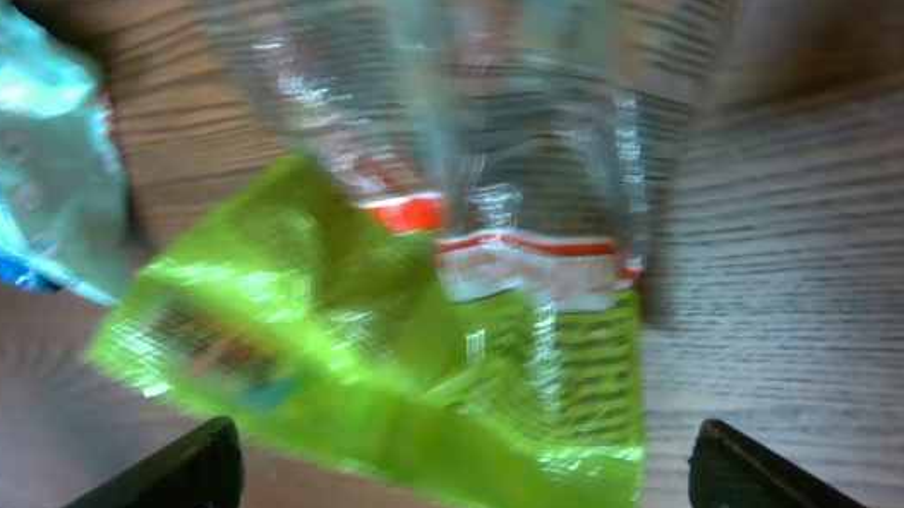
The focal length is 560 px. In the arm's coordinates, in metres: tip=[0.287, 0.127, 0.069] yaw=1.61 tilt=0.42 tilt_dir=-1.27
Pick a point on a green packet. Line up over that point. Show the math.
Green packet: pixel (287, 326)
Spot straight below the gripper: (529, 324)
Error right in the image ≈ -0.059 m
Error up in the image ≈ -0.011 m
Image right, in the arm's axes = (cos(yaw), sin(yaw)) = (cos(1.61), sin(1.61)) = (-0.039, 0.999)
Image up, in the arm's axes = (-sin(yaw), cos(yaw)) = (-0.999, -0.039)
Move = error right * image right + error up * image up = -0.059 * (-0.039, 0.999) + (-0.011) * (-0.999, -0.039) = (0.013, -0.059) m
Target = tip + move = (0.287, 0.127) + (0.013, -0.059) = (0.300, 0.068) m
Length of the move = sqrt(0.013^2 + (-0.059)^2) = 0.060 m
Already lined up (within 0.02 m)? 0.060 >= 0.02, so no
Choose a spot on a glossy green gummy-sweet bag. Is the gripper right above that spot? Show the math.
Glossy green gummy-sweet bag: pixel (390, 309)
Spot straight below the gripper: (529, 324)
Error right in the image ≈ -0.036 m
Error up in the image ≈ -0.007 m (measured parallel to the ground, though from here the point appears above the landing spot)
Image right, in the arm's axes = (cos(yaw), sin(yaw)) = (cos(1.61), sin(1.61)) = (-0.039, 0.999)
Image up, in the arm's axes = (-sin(yaw), cos(yaw)) = (-0.999, -0.039)
Move = error right * image right + error up * image up = -0.036 * (-0.039, 0.999) + (-0.007) * (-0.999, -0.039) = (0.008, -0.036) m
Target = tip + move = (0.287, 0.127) + (0.008, -0.036) = (0.295, 0.091) m
Length of the move = sqrt(0.008^2 + (-0.036)^2) = 0.037 m
Lined up (within 0.02 m)? 0.037 >= 0.02, so no
